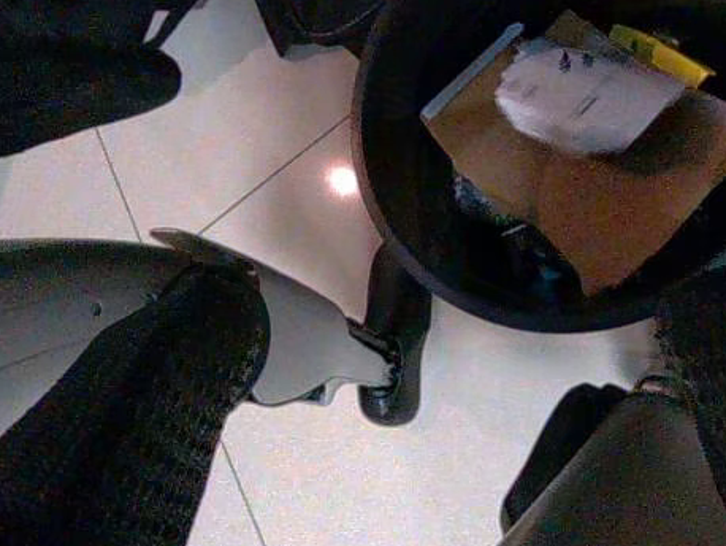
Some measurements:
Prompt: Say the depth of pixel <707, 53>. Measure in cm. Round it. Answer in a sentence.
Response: In this image, the depth of pixel <707, 53> is roughly 39 cm.

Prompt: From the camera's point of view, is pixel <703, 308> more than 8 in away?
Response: no

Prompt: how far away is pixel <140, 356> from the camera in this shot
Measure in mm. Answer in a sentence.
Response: Pixel <140, 356> is at a depth of 78 mm.

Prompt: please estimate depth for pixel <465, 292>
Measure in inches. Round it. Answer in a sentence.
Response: Relative to the camera, pixel <465, 292> sits at a depth of 15 in.

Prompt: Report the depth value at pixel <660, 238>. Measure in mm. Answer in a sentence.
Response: From where the picture was taken, pixel <660, 238> is about 355 mm away.

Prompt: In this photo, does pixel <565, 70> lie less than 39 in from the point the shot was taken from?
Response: yes

